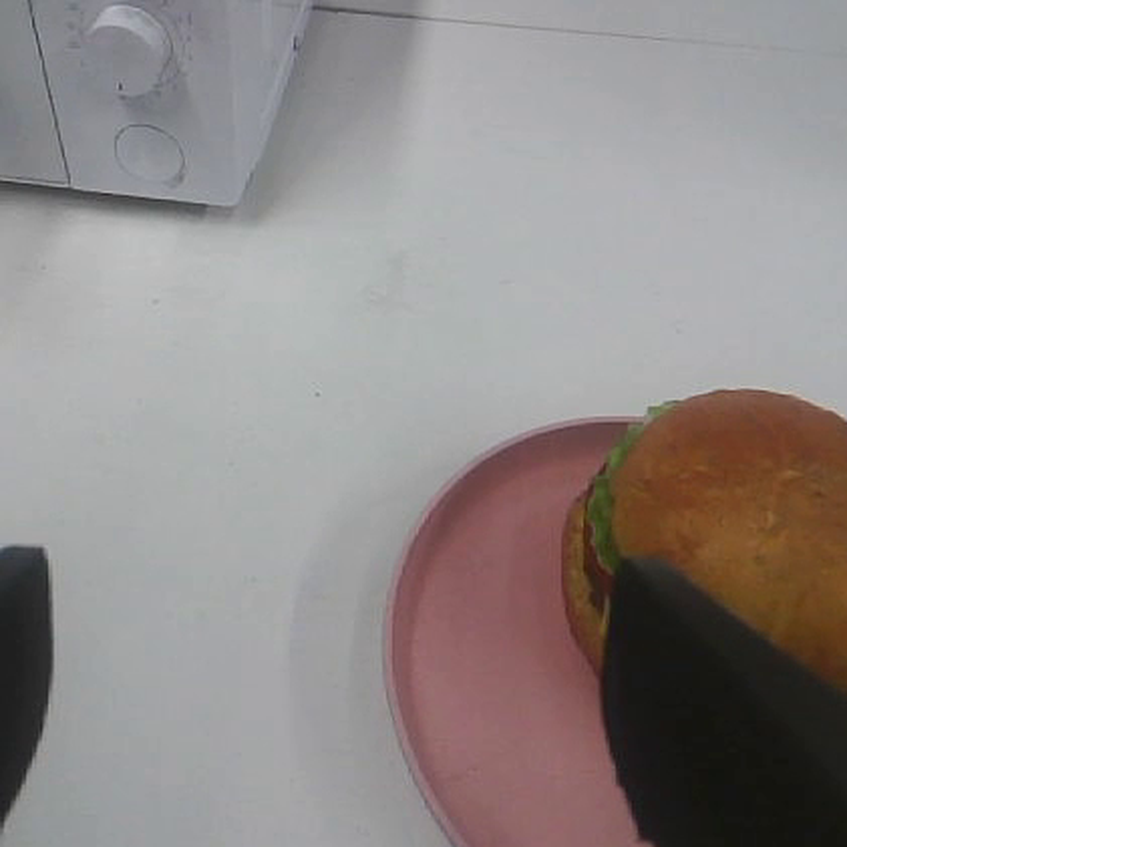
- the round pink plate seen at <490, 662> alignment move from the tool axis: right: 6 cm; down: 16 cm
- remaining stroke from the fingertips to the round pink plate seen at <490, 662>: 20 cm
